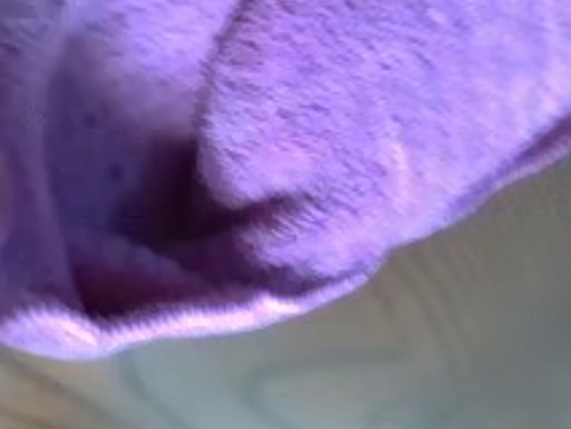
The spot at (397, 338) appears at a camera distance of 41.5 cm.
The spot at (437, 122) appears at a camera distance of 18.7 cm.
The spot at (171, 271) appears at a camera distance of 18.9 cm.
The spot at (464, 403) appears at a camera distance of 57.2 cm.
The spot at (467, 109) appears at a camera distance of 18.9 cm.
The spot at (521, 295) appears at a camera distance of 47.2 cm.
